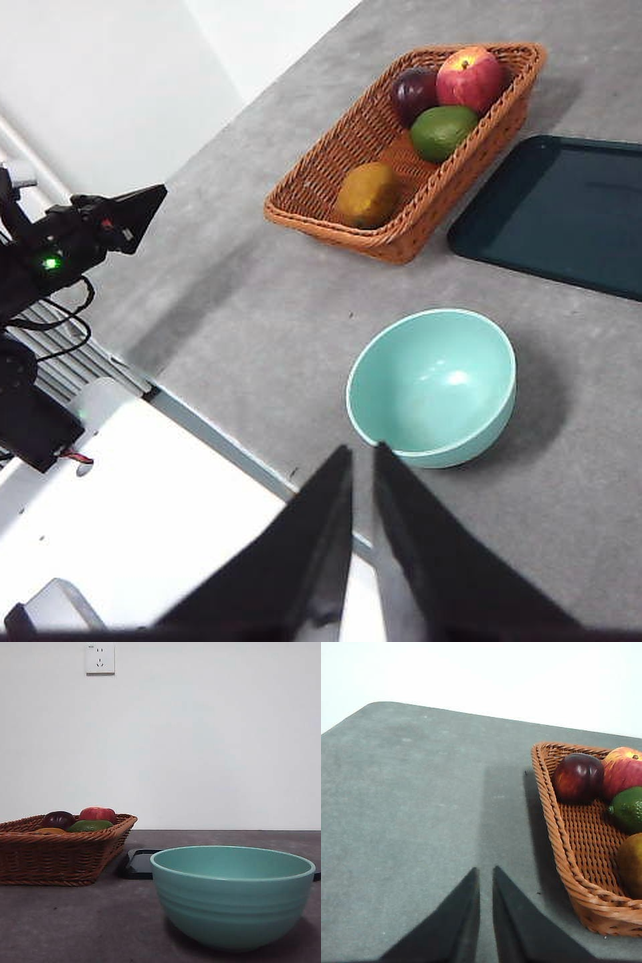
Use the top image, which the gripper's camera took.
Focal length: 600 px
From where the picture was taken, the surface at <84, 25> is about 139.2 cm away.
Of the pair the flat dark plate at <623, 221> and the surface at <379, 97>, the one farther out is the surface at <379, 97>.
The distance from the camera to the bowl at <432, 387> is 46.2 cm.
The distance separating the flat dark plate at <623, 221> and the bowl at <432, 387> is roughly 20.9 cm.
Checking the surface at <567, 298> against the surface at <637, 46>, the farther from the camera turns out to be the surface at <637, 46>.
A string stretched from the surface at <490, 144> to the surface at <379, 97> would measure 16.8 cm.
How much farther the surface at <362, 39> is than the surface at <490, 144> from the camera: 36.5 cm.
